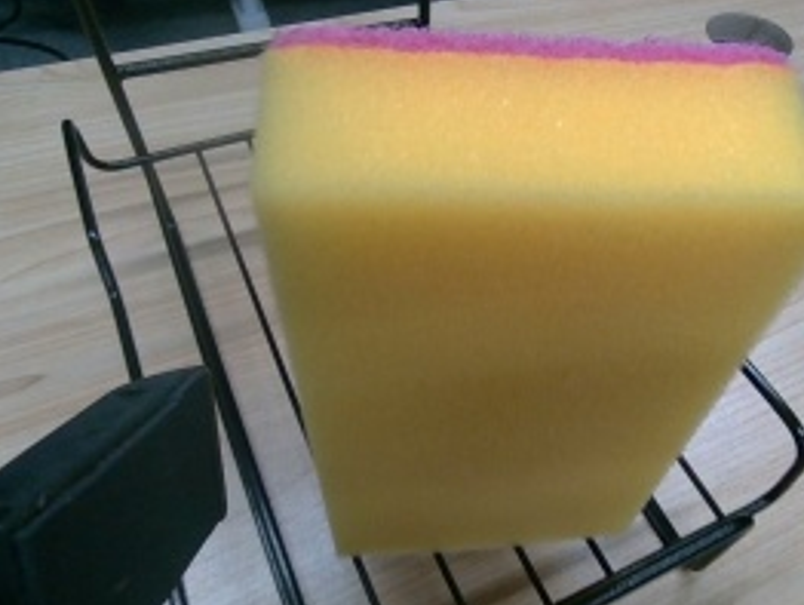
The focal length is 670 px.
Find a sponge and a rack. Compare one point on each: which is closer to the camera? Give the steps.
Sponge: at (532, 293), depth ≈ 8.3 cm
Rack: at (759, 446), depth ≈ 22.0 cm
Depths: 8.3 < 22.0
Closer to the camera: sponge
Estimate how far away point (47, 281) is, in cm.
23.5
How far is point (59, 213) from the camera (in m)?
0.253
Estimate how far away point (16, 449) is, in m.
0.198
